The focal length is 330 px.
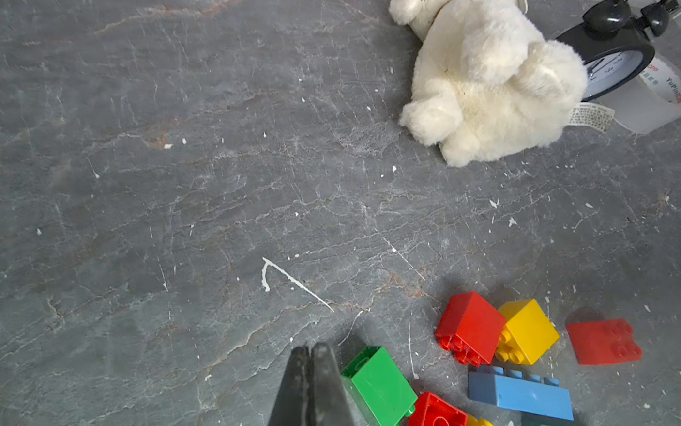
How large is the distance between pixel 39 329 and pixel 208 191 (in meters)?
0.144

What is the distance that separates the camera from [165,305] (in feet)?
0.780

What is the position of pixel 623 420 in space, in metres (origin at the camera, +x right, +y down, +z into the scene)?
(0.241, 0.165, 0.321)

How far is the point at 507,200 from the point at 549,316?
109 millimetres

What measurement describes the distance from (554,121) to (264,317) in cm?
30.1

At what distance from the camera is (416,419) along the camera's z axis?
0.251 metres

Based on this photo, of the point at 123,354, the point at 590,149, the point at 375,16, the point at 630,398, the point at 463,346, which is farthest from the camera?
the point at 590,149

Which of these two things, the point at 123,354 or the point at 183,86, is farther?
the point at 183,86

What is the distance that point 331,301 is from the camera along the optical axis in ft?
0.904

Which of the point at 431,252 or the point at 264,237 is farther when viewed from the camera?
the point at 431,252

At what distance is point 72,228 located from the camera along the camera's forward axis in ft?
0.767

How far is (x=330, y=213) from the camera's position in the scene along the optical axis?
0.300 metres

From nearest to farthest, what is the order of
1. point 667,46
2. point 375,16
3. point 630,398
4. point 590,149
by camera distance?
point 630,398, point 375,16, point 590,149, point 667,46

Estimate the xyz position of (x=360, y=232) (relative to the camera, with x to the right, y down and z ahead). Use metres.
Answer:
(0.017, 0.015, 0.302)

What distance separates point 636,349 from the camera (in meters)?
0.320

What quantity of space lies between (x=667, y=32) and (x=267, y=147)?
0.745 m

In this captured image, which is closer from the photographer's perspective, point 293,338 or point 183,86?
point 293,338

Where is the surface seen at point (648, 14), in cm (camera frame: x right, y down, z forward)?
(31.6, -19.3, 35.0)

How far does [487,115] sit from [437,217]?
10.3cm

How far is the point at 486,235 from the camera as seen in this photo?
1.122ft

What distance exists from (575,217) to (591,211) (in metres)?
0.027

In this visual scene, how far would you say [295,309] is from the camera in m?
0.265

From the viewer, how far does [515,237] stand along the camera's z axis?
35.2 cm
